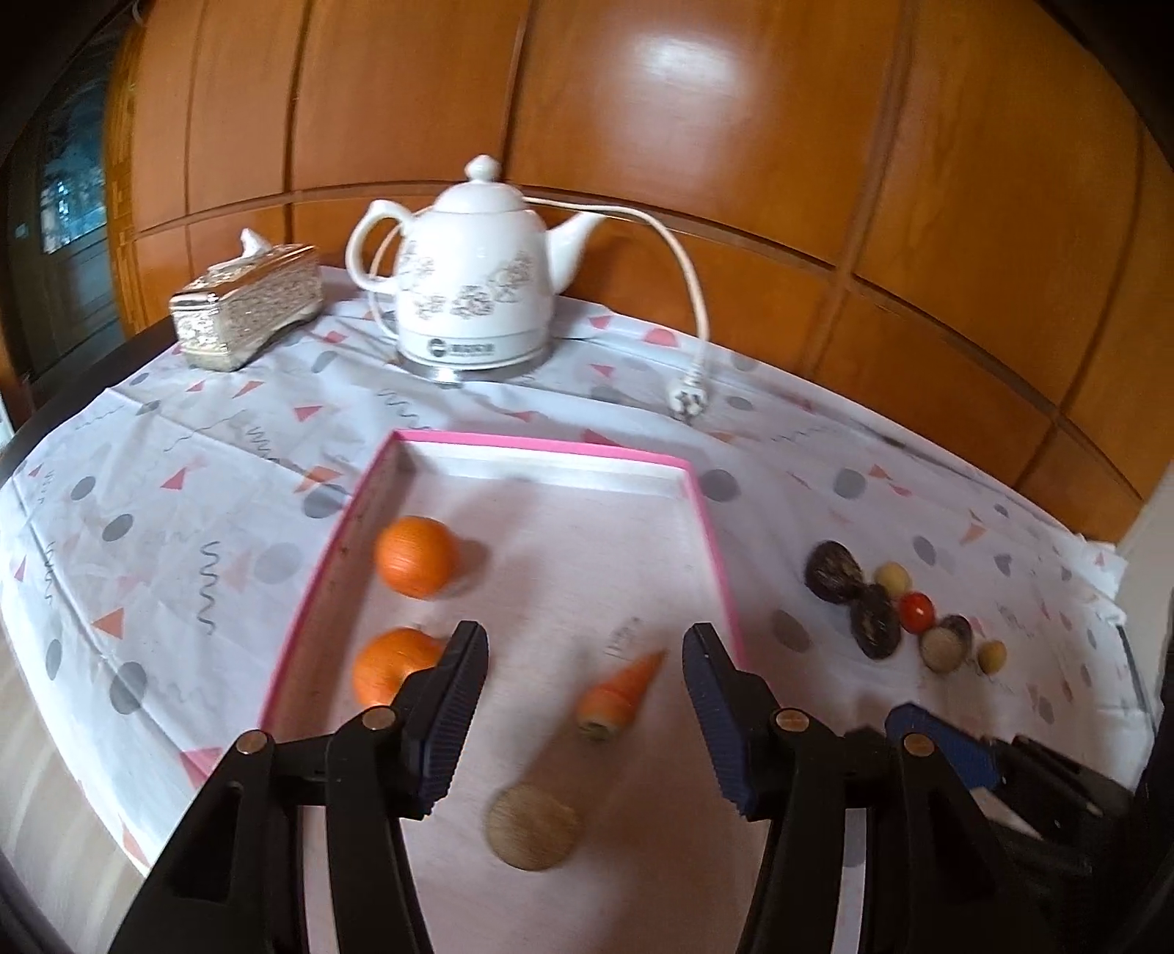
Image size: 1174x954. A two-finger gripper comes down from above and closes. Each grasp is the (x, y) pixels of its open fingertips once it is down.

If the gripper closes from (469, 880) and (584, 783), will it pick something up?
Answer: Yes

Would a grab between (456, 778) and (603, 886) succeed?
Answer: Yes

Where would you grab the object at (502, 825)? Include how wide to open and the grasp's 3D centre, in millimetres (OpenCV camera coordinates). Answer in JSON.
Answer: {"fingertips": [[461, 811], [600, 851]], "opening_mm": 53, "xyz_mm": [-19, 117, 133]}

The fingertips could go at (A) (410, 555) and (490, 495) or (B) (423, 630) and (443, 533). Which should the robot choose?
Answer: B

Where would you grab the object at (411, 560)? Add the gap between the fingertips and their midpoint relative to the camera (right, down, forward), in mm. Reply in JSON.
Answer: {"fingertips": [[377, 615], [462, 540]], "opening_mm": 61, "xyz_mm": [-78, 31, 208]}

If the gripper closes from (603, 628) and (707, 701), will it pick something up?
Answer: No

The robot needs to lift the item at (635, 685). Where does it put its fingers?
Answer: [[591, 666], [662, 725]]

